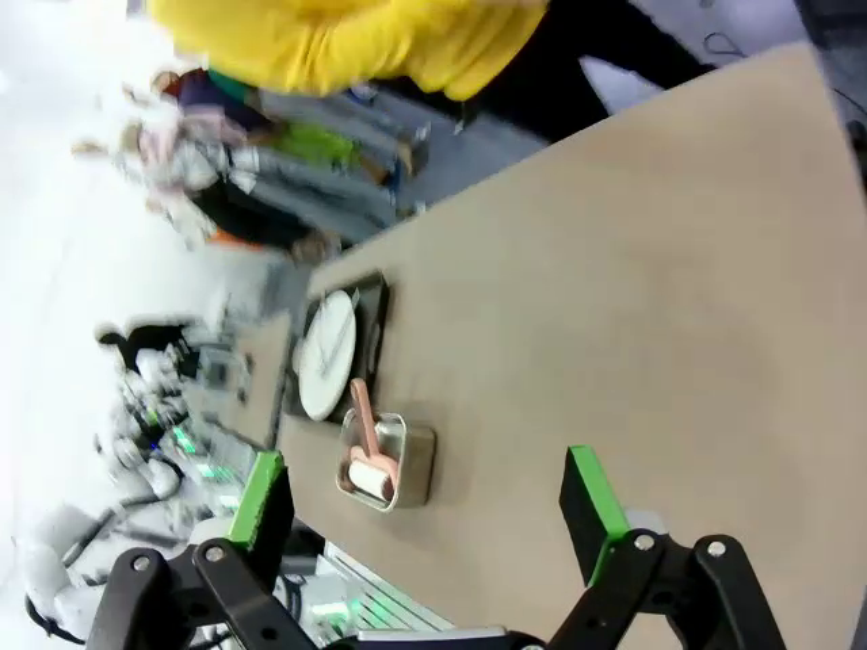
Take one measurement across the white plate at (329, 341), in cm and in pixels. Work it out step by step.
True size ≈ 26.3 cm
Edge pixels: (313, 418), (340, 291)
Apparent size = √((340 − 313)² + (418 − 291)²) = 130 px
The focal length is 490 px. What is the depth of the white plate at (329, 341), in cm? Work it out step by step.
Depth = focal length × true size ÷ apparent size = 490 × 26.3 ÷ 130 = 99.1 cm
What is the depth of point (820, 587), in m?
0.23
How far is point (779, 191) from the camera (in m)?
0.33
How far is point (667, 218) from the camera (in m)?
0.42
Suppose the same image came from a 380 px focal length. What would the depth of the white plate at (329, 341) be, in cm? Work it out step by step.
Depth = focal length × true size ÷ apparent size = 380 × 26.3 ÷ 130 = 76.9 cm
